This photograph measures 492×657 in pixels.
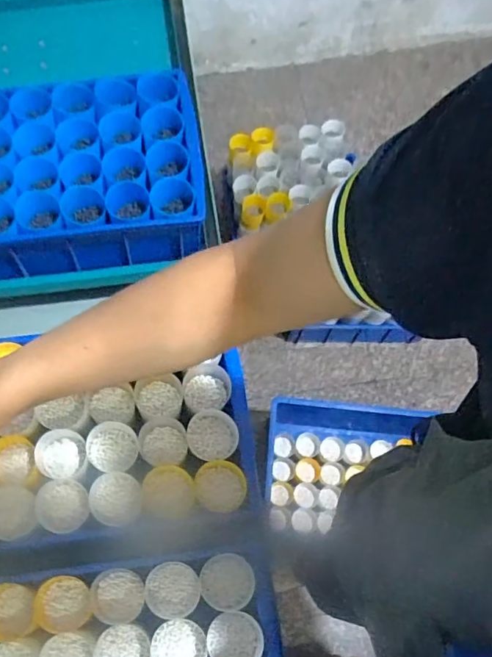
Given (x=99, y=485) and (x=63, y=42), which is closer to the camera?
(x=99, y=485)

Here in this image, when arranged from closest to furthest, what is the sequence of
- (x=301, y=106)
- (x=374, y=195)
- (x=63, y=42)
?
(x=374, y=195) → (x=63, y=42) → (x=301, y=106)

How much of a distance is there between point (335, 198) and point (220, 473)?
0.38 metres

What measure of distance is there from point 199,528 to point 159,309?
0.33 meters

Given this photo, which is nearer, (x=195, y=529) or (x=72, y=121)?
(x=195, y=529)

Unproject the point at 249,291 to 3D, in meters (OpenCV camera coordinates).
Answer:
(-0.002, -0.017, 0.348)

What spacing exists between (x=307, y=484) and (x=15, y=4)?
1.13 m

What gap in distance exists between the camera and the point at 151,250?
77.8 cm

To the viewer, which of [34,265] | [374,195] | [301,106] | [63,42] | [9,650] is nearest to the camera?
[374,195]

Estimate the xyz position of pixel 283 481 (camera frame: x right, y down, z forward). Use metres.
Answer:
(0.087, 0.398, 1.171)

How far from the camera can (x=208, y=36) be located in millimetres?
1694

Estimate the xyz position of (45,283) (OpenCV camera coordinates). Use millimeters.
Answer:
(-317, -56, 764)

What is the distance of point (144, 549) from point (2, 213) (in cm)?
51.1

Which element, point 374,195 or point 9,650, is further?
point 9,650

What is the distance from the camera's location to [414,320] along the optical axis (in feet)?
0.96

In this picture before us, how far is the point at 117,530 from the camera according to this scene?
0.54 m

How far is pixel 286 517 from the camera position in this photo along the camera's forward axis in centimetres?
112.1

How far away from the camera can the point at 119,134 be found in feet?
2.62

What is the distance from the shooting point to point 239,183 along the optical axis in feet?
4.65

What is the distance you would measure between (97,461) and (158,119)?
0.52 metres

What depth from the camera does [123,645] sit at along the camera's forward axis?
47.7 centimetres

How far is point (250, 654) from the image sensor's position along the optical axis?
0.49 meters

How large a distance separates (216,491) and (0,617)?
294 mm
